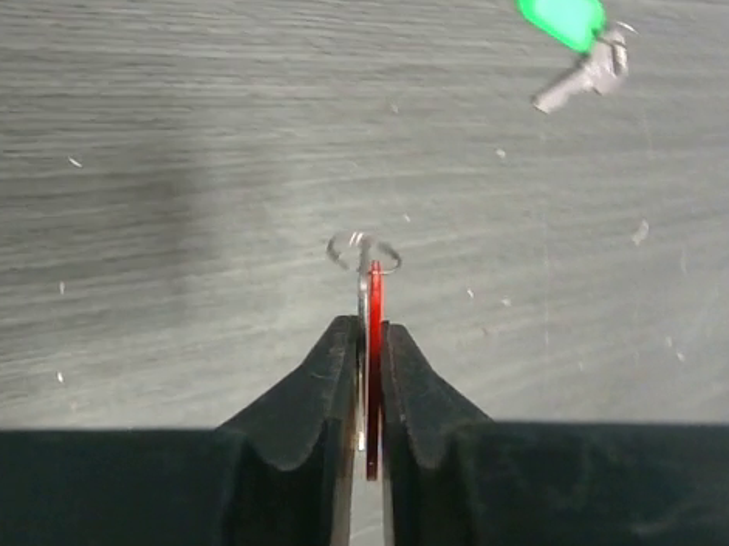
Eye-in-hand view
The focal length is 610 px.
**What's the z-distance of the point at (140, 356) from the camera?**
18.6 cm

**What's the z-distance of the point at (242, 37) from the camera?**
17.8 cm

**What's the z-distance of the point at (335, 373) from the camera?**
10.5 cm

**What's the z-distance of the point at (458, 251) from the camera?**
23.5 cm

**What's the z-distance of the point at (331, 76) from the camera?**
19.4 cm

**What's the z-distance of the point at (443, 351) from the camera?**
24.3 cm

